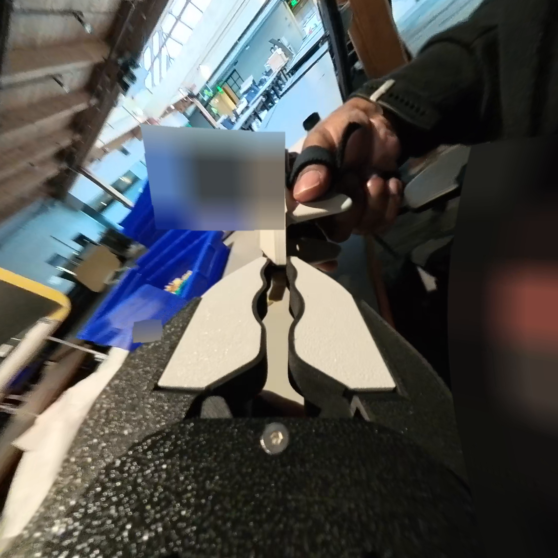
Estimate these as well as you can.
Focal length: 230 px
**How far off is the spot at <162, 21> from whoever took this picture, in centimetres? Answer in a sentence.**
In camera coordinates, the spot at <162, 21> has a depth of 426.7 cm.

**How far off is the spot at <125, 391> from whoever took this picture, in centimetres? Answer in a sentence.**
The spot at <125, 391> lies at roughly 6.1 cm from the camera.

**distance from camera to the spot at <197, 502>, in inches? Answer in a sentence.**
Seen from the camera, the spot at <197, 502> lies at a depth of 1.6 in.

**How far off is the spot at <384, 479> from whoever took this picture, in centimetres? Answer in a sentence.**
The spot at <384, 479> lies at roughly 4.4 cm from the camera.

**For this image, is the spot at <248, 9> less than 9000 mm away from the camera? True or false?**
True

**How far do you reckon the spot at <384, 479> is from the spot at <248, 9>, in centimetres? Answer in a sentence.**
The estimated distance from the spot at <248, 9> to the spot at <384, 479> is 683.0 cm.

